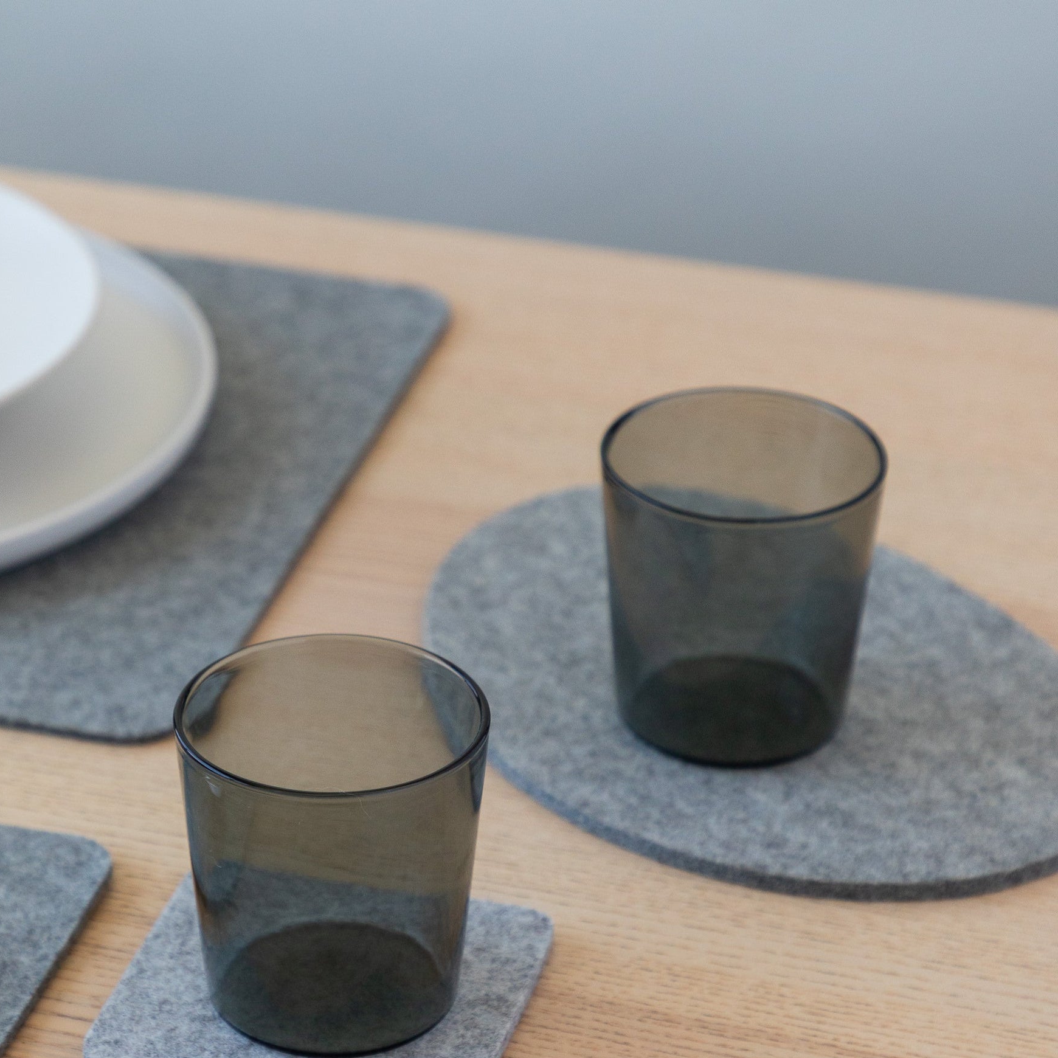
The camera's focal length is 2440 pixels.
**Question:** How much is the width of the tall smoke glass tumbler at (333, 836)?
**Answer:** Maybe 74 mm.

**Question:** Find the depth of the tall smoke glass tumbler at (333, 836).
**Answer:** 599 mm or so.

